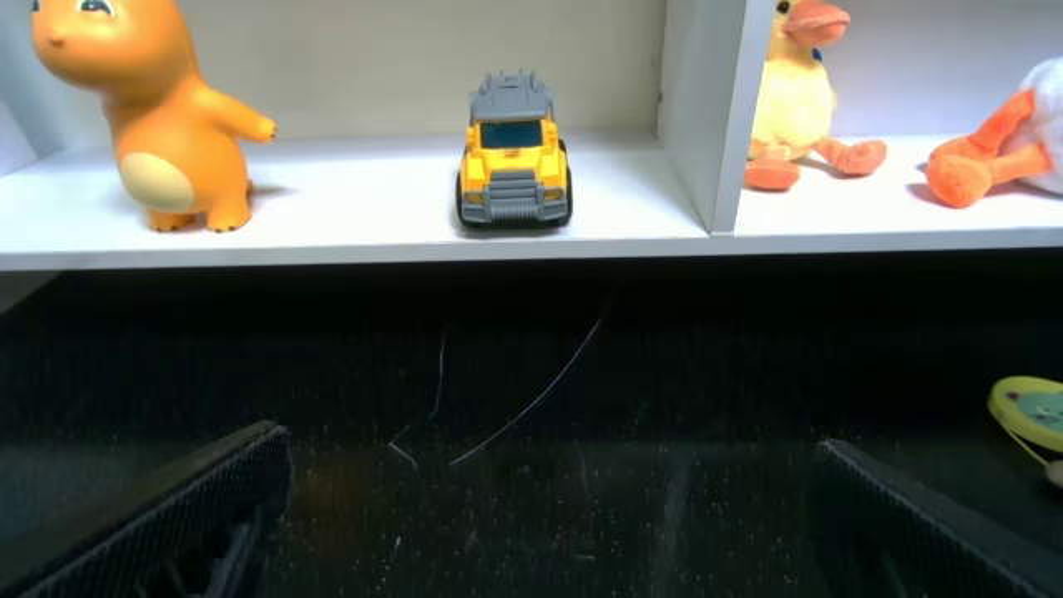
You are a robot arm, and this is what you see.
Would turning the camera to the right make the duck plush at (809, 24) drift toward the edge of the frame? no
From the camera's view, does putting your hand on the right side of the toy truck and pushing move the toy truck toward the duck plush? no
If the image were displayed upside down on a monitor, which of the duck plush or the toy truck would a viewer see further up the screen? the toy truck
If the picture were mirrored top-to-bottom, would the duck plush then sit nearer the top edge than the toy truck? no
